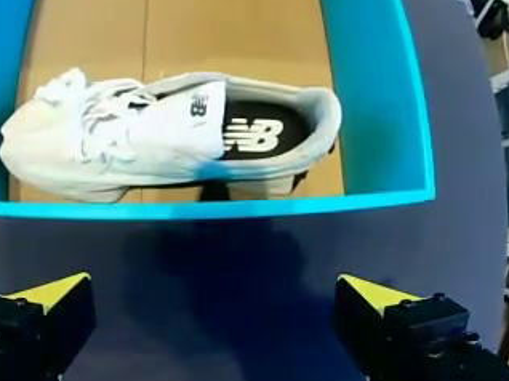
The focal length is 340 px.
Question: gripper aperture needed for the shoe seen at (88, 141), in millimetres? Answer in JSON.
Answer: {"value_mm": 77}

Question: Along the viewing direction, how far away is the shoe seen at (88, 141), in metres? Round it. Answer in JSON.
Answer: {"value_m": 0.23}

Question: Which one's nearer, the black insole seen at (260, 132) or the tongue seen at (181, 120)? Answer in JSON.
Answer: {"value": "tongue"}

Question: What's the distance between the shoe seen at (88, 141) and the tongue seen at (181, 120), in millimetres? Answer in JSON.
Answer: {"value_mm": 74}

